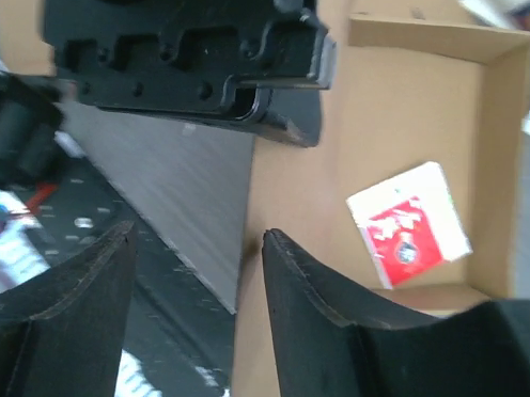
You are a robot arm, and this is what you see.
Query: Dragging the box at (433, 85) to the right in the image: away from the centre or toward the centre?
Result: away from the centre
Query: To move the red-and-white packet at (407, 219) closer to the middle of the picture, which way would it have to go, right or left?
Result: left
